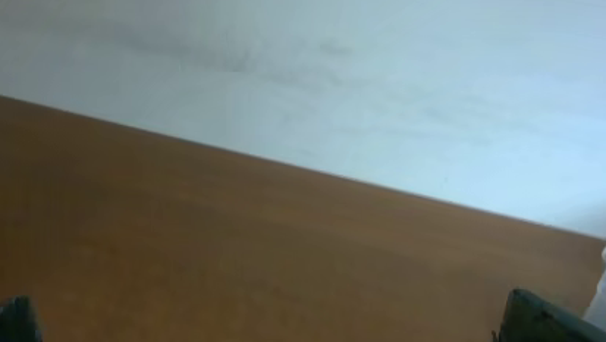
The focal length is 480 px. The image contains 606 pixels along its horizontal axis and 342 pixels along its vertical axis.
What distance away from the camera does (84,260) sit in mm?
423

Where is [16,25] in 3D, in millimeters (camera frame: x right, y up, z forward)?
(-401, 203, 631)

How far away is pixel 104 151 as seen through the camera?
60.1 cm

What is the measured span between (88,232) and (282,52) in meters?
0.317

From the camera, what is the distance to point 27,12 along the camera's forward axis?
622mm

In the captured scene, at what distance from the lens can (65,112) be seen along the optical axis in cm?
67.7

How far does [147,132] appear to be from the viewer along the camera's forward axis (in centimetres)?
67.3

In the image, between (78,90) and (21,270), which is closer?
(21,270)

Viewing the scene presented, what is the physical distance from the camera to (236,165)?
0.641m

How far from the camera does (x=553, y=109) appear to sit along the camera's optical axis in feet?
1.952

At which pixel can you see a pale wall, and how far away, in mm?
(316, 31), 586 mm

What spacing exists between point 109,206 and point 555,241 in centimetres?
55.2

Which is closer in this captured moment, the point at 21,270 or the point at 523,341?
the point at 523,341

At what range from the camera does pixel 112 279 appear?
410mm

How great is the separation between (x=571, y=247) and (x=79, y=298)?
1.896 ft

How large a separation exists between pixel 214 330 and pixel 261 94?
0.339 metres

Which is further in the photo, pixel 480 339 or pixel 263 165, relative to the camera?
pixel 263 165

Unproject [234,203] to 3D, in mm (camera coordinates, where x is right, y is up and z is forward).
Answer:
(-82, -37, 558)
